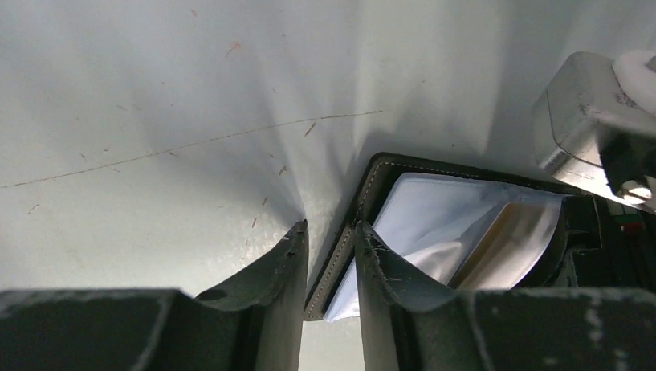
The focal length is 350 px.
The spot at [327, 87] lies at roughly 11.9 centimeters from the camera.
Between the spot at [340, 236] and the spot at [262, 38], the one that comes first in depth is the spot at [262, 38].
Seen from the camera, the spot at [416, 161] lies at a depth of 14.9 centimeters.
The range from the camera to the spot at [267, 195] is 13.8 centimeters.
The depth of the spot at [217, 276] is 15.5 centimeters.
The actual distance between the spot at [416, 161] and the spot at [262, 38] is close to 8.0 centimeters.
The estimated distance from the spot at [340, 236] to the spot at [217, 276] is 5.8 centimeters.
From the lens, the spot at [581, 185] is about 9.6 centimeters away.
